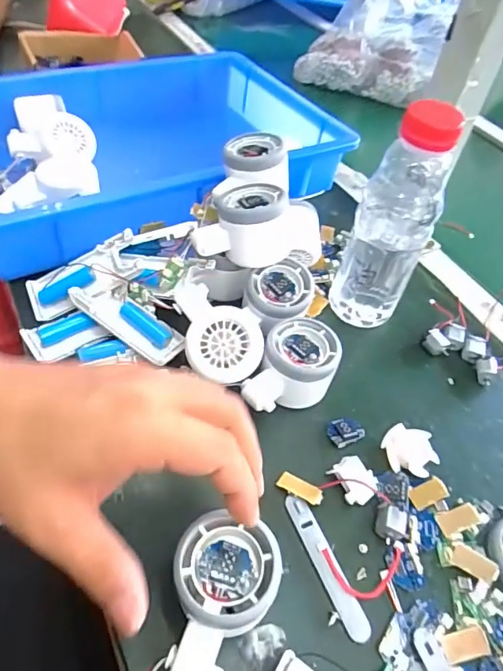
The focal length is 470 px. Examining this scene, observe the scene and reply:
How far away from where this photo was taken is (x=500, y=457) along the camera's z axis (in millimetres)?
383

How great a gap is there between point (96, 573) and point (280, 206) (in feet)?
0.91

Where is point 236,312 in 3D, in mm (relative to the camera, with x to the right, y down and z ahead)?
(-11, -17, 354)

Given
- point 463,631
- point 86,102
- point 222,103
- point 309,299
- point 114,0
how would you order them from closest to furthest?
point 463,631
point 309,299
point 86,102
point 222,103
point 114,0

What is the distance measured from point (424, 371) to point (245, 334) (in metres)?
0.19

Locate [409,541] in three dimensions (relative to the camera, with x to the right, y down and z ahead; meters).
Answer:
(0.109, 0.142, 0.325)

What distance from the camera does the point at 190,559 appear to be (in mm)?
258

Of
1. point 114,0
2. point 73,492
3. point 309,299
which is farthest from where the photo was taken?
point 114,0

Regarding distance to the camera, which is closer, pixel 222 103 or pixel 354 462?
pixel 354 462

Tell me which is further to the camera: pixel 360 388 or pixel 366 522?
pixel 360 388

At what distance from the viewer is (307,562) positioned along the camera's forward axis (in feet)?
1.02

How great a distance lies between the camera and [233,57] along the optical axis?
0.66 metres

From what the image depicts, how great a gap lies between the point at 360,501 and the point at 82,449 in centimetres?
21.4

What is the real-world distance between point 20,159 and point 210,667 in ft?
1.58

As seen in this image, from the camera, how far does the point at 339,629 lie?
0.946ft

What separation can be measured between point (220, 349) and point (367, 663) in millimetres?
215

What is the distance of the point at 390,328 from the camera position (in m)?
0.46

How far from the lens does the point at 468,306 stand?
48.6 centimetres

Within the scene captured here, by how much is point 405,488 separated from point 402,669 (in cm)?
11.3

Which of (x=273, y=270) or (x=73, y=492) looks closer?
(x=73, y=492)

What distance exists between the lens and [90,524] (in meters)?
0.21

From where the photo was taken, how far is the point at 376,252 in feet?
1.30

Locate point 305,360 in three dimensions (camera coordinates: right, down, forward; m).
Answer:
(0.041, 0.019, 0.365)
